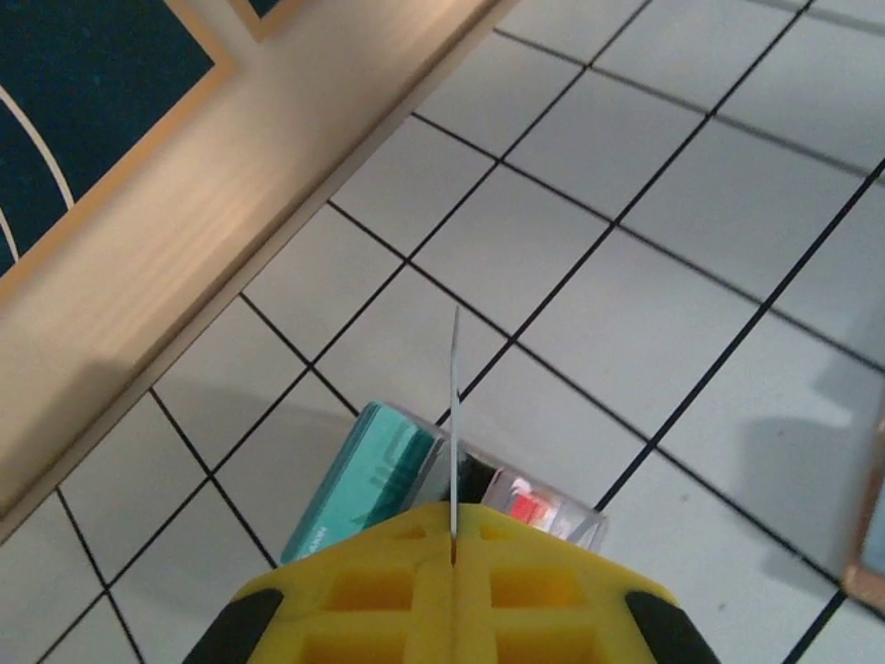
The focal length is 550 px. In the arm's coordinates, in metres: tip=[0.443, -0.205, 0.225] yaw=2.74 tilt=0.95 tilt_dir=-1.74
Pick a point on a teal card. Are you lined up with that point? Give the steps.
Teal card: pixel (362, 477)
Where the gripper would land, going straight down: (576, 577)
Gap right in the image ≈ -0.086 m
Gap up in the image ≈ 0.042 m
Image right, in the arm's axes = (cos(yaw), sin(yaw)) = (cos(2.74), sin(2.74)) = (-0.920, 0.391)
Image up, in the arm's axes = (-sin(yaw), cos(yaw)) = (-0.391, -0.920)
Move = gap right * image right + gap up * image up = -0.086 * (-0.920, 0.391) + 0.042 * (-0.391, -0.920) = (0.063, -0.072) m
New position = tip + move = (0.443, -0.205) + (0.063, -0.072) = (0.506, -0.277) m
Length of the move = sqrt(0.063^2 + (-0.072)^2) = 0.096 m
Lined up (within 0.02 m)? 0.096 >= 0.02, so no
